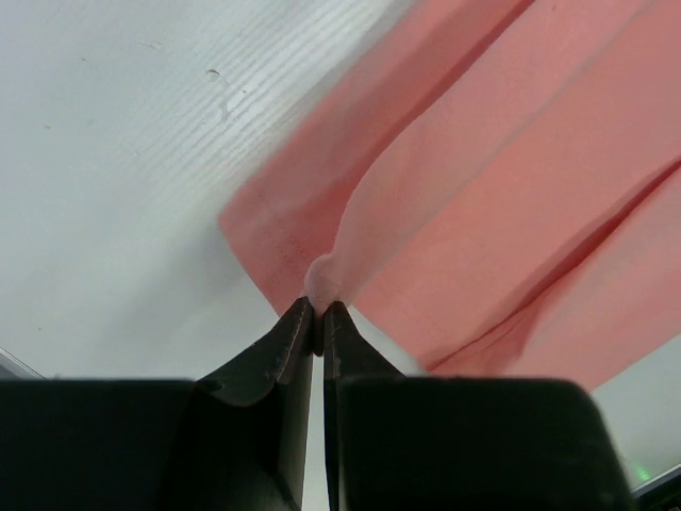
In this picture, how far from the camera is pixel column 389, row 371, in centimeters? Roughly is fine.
8
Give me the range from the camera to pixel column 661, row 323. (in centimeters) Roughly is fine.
24
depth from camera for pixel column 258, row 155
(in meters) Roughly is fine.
0.20
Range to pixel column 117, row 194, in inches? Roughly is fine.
8
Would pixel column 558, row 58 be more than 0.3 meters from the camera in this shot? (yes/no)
no
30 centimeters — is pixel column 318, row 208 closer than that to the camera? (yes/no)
yes
